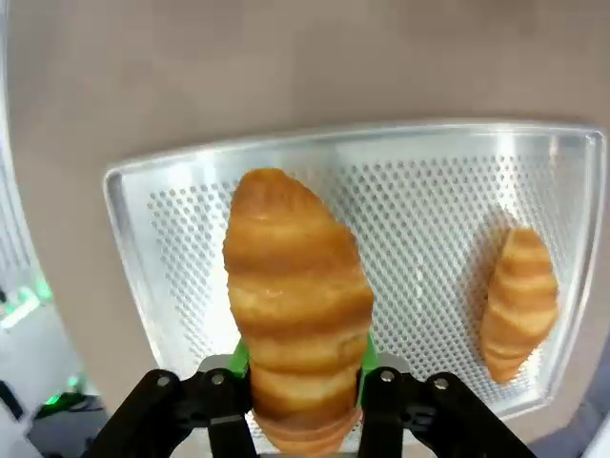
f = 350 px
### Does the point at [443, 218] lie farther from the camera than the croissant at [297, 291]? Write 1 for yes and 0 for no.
1

